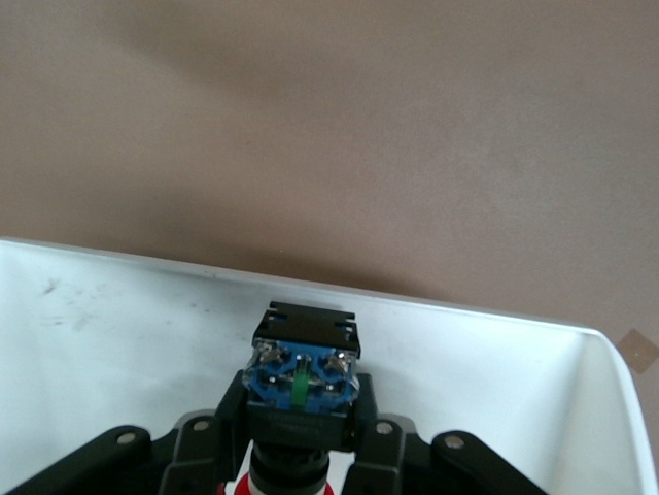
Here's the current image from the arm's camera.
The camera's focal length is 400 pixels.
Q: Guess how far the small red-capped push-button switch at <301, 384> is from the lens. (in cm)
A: 13.0 cm from the camera.
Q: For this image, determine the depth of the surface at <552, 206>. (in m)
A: Somewhere near 0.288 m.
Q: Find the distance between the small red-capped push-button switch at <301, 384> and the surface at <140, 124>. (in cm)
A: Roughly 26.0 cm.
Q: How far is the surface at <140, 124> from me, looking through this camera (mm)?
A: I'd estimate 302 mm.
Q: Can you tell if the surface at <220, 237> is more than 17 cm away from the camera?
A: yes
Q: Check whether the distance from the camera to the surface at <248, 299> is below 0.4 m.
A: yes
